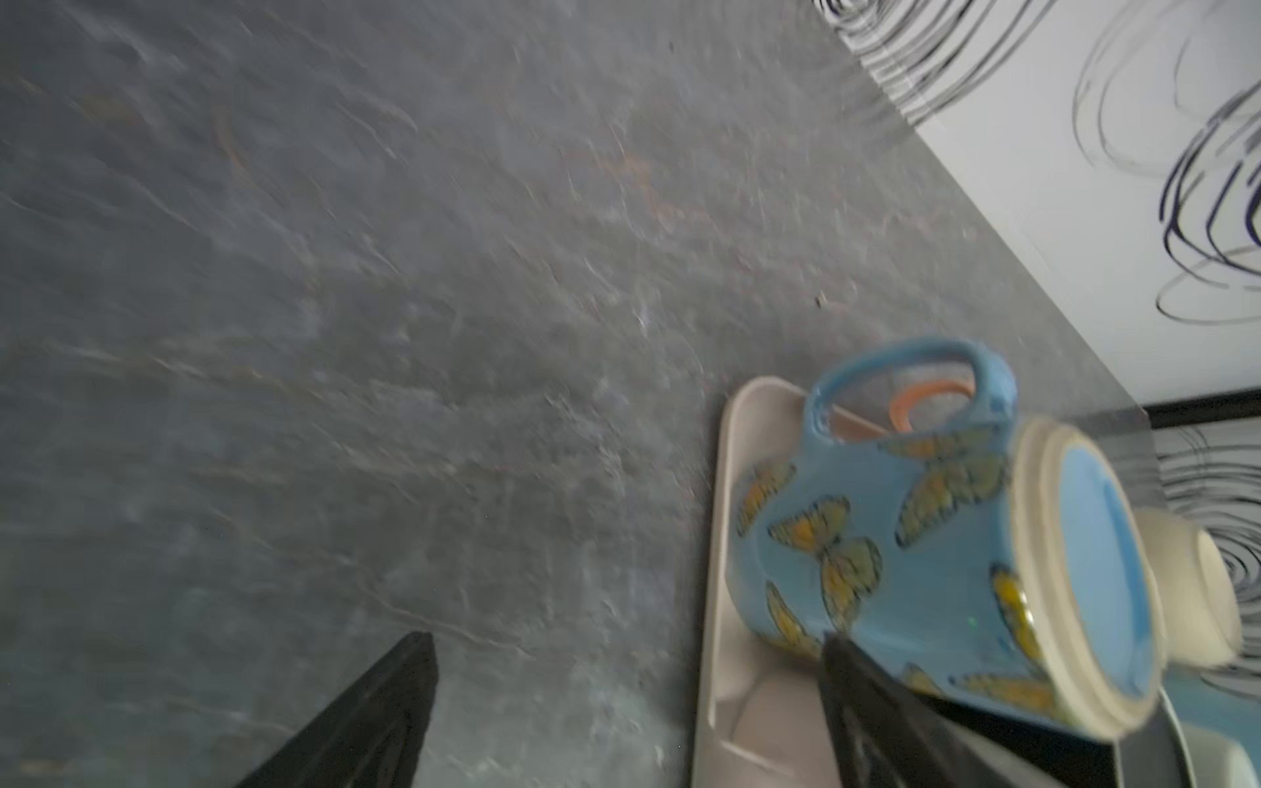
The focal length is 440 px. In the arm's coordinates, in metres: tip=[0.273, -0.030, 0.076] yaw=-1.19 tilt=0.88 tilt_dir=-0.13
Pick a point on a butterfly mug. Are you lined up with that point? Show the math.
Butterfly mug: pixel (887, 546)
Spot straight below the gripper: (516, 610)
Gap right in the picture: about 0.093 m
Gap up in the picture: about 0.019 m
Picture right, in the arm's axes = (cos(yaw), sin(yaw)) = (cos(-1.19), sin(-1.19)) = (0.372, -0.928)
Picture up, in the arm's axes = (-sin(yaw), cos(yaw)) = (0.928, 0.372)
Move = gap right * picture right + gap up * picture up = 0.093 * (0.372, -0.928) + 0.019 * (0.928, 0.372) = (0.052, -0.079) m
New position = tip + move = (0.273, -0.030) + (0.052, -0.079) = (0.325, -0.109) m
Distance to move = sqrt(0.052^2 + (-0.079)^2) = 0.095 m
Lined up (within 0.02 m)? 0.095 >= 0.02, so no
